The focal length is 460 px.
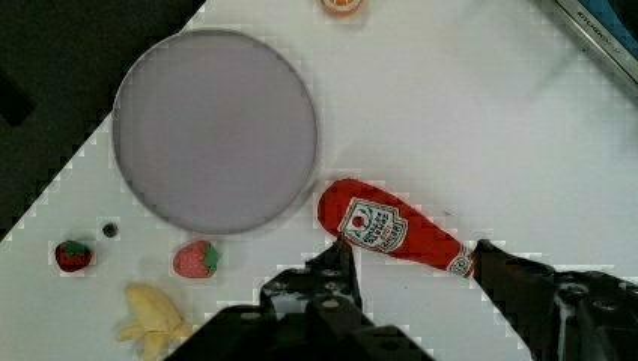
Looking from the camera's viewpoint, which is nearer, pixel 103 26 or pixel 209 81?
pixel 209 81

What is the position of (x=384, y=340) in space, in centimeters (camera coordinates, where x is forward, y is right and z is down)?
(8.7, 1.1, 3.1)

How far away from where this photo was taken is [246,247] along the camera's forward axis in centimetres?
56.5

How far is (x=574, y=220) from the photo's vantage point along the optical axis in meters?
0.578

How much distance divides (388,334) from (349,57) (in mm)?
507

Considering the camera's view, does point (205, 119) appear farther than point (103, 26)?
No

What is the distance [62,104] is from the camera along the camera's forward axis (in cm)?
120.5

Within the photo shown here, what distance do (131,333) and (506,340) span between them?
0.453 m

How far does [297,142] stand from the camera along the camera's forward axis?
559mm

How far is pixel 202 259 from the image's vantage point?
543mm

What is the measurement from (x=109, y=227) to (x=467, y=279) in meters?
0.437

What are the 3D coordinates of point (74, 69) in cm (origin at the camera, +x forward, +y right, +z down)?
(120.3, -65.0, -27.3)

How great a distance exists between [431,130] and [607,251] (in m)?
0.267

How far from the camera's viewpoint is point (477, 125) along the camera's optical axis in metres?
0.573

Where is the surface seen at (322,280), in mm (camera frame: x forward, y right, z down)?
(126, -1, 29)

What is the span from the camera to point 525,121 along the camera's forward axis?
576 millimetres

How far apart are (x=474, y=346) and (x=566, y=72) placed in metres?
0.355

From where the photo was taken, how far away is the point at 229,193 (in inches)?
21.98

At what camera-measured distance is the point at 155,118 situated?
0.550 m

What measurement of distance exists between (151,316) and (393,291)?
289 mm

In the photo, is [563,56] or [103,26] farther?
[103,26]
